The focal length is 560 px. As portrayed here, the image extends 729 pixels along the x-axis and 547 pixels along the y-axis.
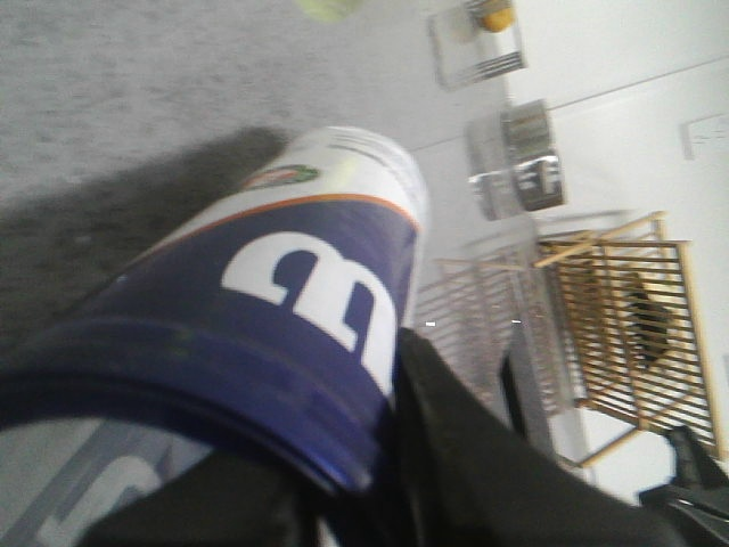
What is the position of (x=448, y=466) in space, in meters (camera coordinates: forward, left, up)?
(0.071, -0.010, -0.027)

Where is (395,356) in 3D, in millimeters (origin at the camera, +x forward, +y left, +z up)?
(110, -6, -21)

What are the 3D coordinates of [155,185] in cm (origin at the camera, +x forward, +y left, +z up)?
(19.7, 7.4, 2.2)

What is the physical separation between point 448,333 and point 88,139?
1.212ft

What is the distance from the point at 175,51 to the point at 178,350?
17.6 centimetres

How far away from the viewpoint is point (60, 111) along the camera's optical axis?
16.7 cm

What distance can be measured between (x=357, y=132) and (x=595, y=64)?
3.617 feet

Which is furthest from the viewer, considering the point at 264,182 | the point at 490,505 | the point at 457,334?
the point at 457,334

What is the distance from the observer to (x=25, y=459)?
0.11 meters

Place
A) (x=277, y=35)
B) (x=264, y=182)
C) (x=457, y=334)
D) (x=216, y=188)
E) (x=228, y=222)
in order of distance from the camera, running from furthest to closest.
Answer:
(x=457, y=334)
(x=277, y=35)
(x=216, y=188)
(x=264, y=182)
(x=228, y=222)

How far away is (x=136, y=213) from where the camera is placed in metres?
0.19

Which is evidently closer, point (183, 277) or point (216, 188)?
point (183, 277)

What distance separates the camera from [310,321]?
96mm

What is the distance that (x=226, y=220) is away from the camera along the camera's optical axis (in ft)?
0.40

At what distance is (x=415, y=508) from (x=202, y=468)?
32 mm

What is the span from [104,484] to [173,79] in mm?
156

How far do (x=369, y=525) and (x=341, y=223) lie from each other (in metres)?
0.07

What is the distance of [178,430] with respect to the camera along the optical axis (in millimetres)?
75

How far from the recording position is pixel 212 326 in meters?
0.09

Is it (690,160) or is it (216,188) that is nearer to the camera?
(216,188)

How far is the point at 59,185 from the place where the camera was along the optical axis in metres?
0.16

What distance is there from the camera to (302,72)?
325 mm

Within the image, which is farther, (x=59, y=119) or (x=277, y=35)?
(x=277, y=35)
